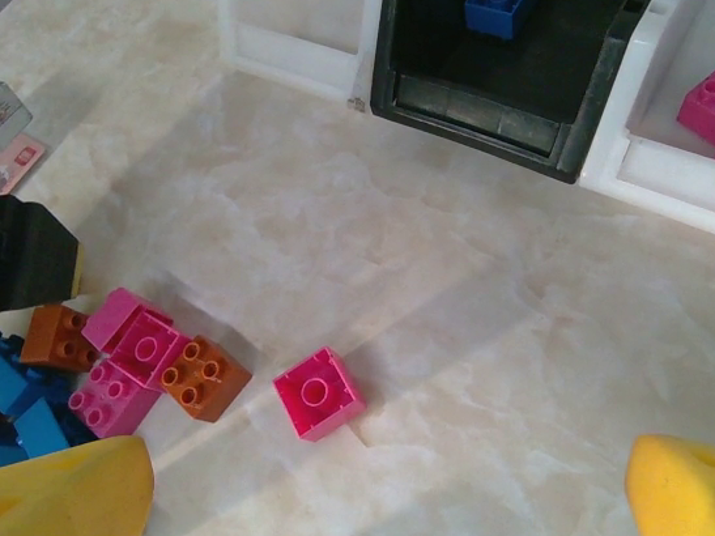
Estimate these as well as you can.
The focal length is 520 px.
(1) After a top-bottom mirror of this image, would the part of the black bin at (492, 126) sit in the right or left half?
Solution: right
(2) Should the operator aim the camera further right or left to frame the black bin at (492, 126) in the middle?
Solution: right
